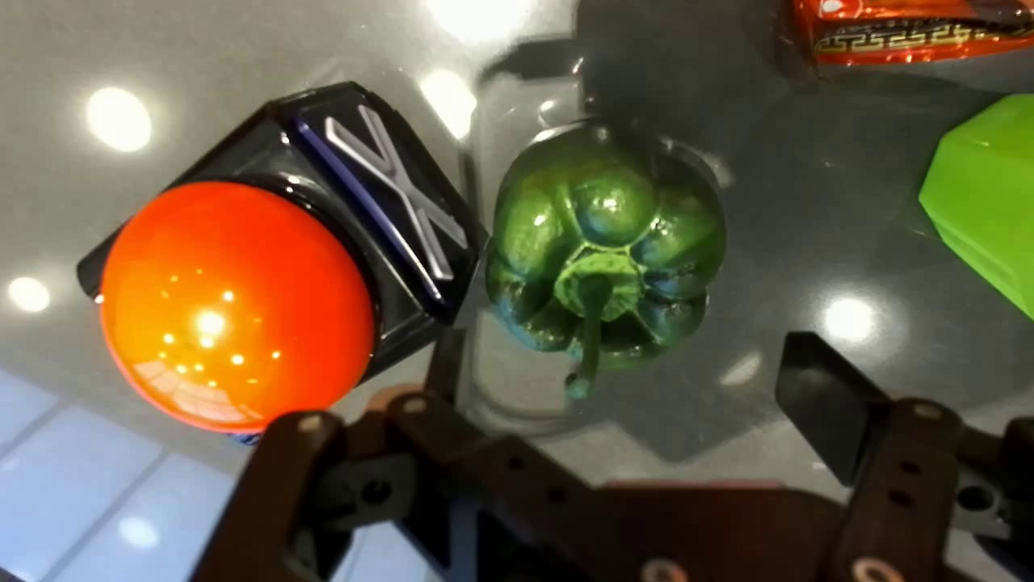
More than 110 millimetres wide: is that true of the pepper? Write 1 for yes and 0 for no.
0
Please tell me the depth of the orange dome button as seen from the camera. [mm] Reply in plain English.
Its depth is about 181 millimetres.
